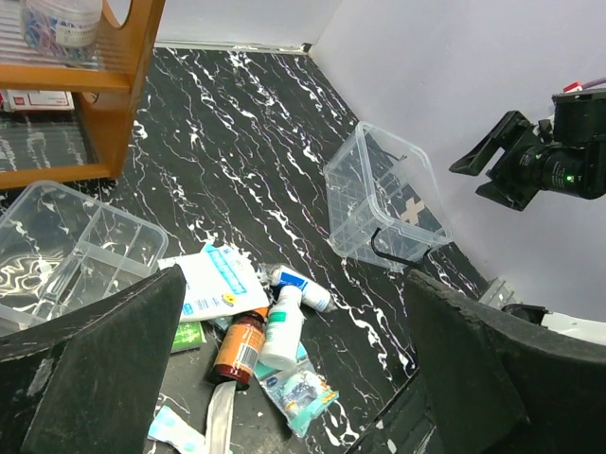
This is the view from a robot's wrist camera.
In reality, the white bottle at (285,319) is 0.041 m wide.
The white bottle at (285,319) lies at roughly 0.446 m from the camera.
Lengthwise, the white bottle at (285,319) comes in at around 0.103 m.
